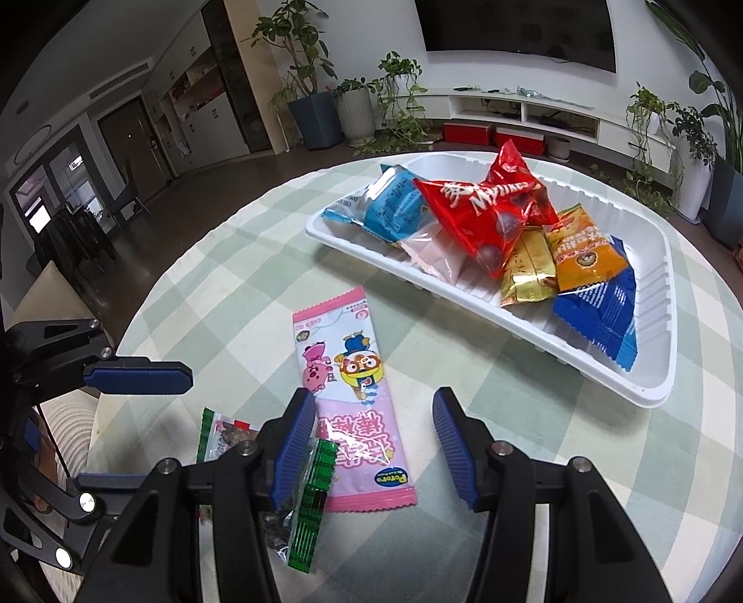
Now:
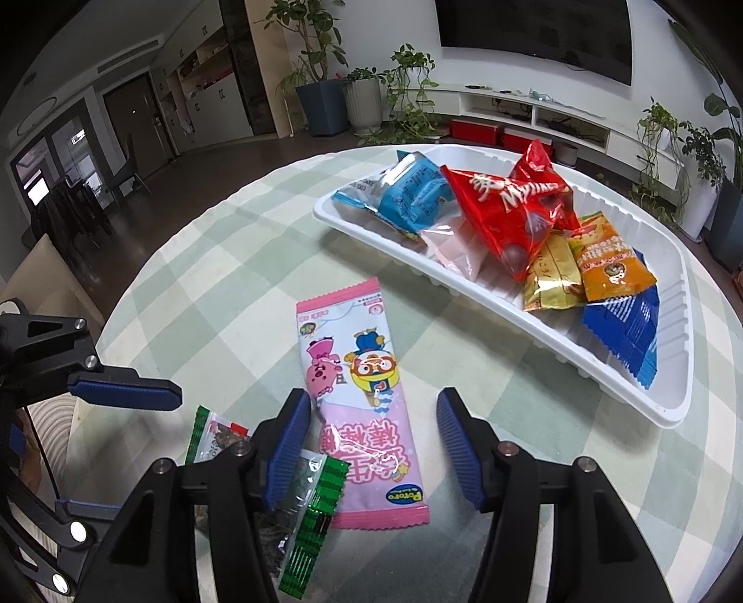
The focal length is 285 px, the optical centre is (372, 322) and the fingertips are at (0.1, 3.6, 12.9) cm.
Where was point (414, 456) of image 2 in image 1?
[399, 442]
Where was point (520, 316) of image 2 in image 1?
[495, 313]
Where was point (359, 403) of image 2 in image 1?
[348, 397]
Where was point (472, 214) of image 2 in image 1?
[445, 221]
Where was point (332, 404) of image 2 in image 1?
[324, 400]
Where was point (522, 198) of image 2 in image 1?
[491, 200]
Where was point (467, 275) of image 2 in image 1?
[448, 277]
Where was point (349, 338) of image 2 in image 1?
[339, 341]
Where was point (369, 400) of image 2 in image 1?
[357, 394]
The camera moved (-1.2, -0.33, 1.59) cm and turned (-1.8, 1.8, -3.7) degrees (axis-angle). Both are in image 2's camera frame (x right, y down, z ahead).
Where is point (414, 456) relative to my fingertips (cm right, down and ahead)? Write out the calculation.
Match in image 1: (399, 442)
Lens distortion: small
Without the rotation = (399, 442) rotated by (1.8, -1.8, 3.7) degrees = (382, 433)
Parallax in x = 382 − 414 = -32 px
Pixels from centre = 382 − 372 = 10 px
Depth = (focal length × move right − pixels from centre × move ahead) ÷ parallax = (285 × (-1.2) − 10 × 1.59) ÷ (-32) = (-342 − 15.9) ÷ (-32) = -357.9 ÷ (-32) = 11.2 cm
Right of the camera ≈ 1.8 cm
Down from the camera ≈ 5.8 cm
From the fingertips = (right, down, depth) − fingertips = (1.8, 5.8, 11.2) − (0.1, 3.6, 12.9) = (1.7, 2.2, -1.7) cm
Between the fingers? maybe
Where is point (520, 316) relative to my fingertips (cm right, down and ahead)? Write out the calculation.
Match in image 1: (495, 313)
Lens distortion: too large to triangulate
Depth by eye ≈ 11.2 cm
Right of the camera ≈ 6.4 cm
Down from the camera ≈ -0.2 cm
From the fingertips = (right, down, depth) − fingertips = (6.4, -0.2, 11.2) − (0.1, 3.6, 12.9) = (6.3, -3.8, -1.7) cm
Between the fingers? no
